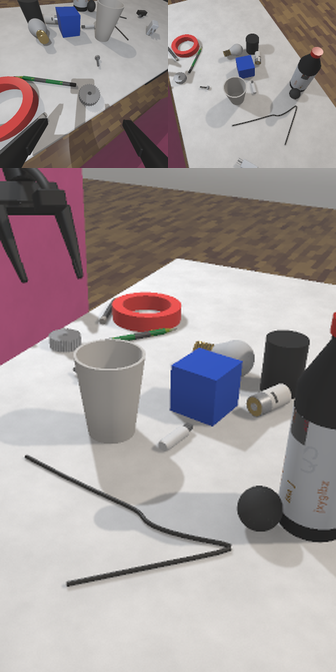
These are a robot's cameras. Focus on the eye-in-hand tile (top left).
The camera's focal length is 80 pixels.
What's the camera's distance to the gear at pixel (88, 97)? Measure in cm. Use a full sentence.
From the viewpoint of this photo, the gear at pixel (88, 97) is 16.0 cm away.
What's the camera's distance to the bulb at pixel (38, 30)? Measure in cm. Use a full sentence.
From the viewpoint of this photo, the bulb at pixel (38, 30) is 22.3 cm away.
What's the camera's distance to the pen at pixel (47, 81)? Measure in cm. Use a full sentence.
From the viewpoint of this photo, the pen at pixel (47, 81) is 18.2 cm away.
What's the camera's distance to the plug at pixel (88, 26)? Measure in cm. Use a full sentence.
From the viewpoint of this photo, the plug at pixel (88, 26) is 30.6 cm away.
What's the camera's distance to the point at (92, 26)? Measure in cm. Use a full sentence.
From the viewpoint of this photo, the point at (92, 26) is 31.0 cm away.
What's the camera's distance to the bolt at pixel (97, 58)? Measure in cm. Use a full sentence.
From the viewpoint of this photo, the bolt at pixel (97, 58) is 22.5 cm away.
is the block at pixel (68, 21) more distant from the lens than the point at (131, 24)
Nope.
